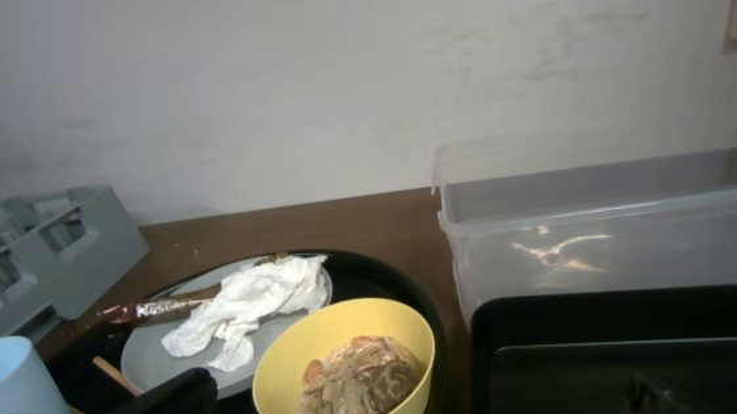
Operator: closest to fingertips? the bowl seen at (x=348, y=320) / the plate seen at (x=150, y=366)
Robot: the bowl
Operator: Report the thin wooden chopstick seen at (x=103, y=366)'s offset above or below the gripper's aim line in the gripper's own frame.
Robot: down: 18.9 cm
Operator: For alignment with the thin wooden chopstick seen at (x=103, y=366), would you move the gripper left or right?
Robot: left
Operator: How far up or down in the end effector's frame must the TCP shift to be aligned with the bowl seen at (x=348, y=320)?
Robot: down: 12.6 cm
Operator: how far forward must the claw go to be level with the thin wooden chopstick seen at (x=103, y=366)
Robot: ~21.9 cm
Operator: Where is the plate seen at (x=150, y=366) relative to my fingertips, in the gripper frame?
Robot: left: 22.5 cm, down: 17.6 cm, forward: 20.5 cm
